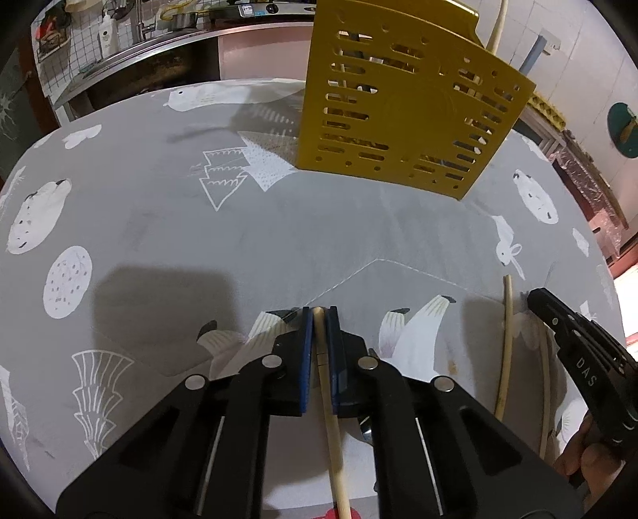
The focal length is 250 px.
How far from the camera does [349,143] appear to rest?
0.519ft

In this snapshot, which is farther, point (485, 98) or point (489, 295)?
point (489, 295)

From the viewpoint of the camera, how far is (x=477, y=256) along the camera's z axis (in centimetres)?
16.1

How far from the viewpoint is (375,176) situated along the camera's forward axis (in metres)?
0.18

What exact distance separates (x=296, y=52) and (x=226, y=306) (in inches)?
47.20

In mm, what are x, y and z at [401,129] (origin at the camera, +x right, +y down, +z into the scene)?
(55, -84, 144)

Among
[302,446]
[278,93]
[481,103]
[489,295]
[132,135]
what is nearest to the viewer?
[302,446]

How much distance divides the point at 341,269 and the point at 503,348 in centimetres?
12.9

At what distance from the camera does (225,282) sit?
127mm

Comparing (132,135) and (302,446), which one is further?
(132,135)

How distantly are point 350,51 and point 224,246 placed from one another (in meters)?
0.13

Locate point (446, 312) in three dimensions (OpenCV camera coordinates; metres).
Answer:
(0.079, 0.036, 0.135)

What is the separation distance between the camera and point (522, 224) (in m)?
0.19

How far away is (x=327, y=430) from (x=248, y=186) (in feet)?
0.51

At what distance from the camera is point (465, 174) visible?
0.17 meters

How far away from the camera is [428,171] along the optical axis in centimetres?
17.2

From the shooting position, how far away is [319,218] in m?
0.16
